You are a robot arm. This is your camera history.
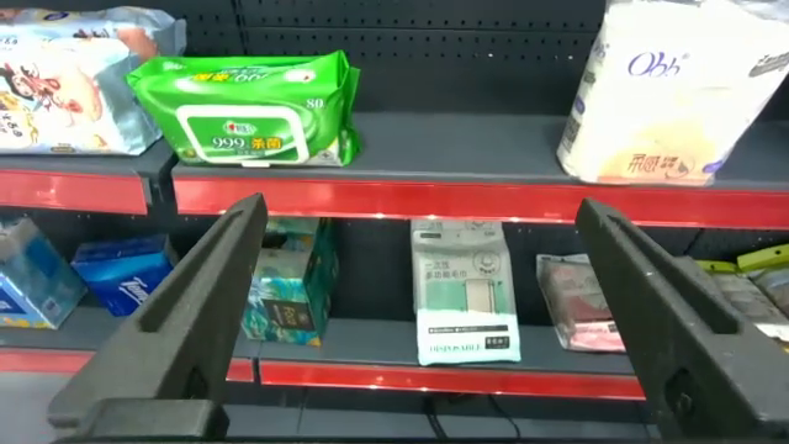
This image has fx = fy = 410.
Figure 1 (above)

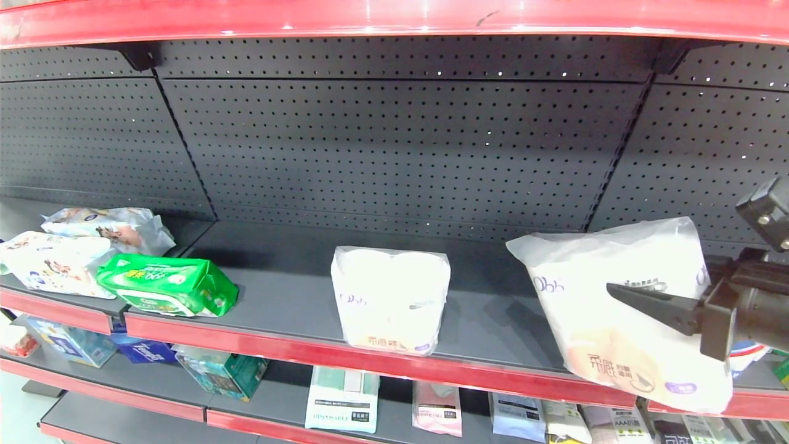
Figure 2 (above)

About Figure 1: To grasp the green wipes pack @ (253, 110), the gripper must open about 10 centimetres.
